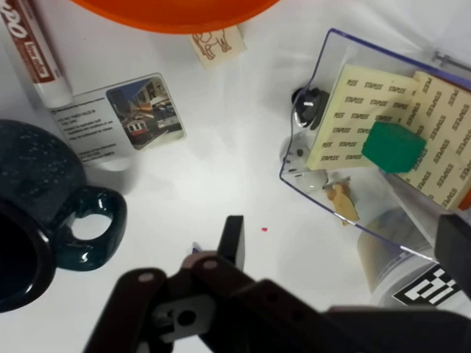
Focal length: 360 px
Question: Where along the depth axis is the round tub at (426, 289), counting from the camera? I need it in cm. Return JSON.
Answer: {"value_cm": 32.5}

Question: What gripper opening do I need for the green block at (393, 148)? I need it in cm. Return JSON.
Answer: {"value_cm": 4.3}

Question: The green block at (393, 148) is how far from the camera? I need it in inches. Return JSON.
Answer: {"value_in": 10.6}

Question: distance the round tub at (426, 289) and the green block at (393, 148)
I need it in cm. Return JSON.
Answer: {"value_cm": 14.4}

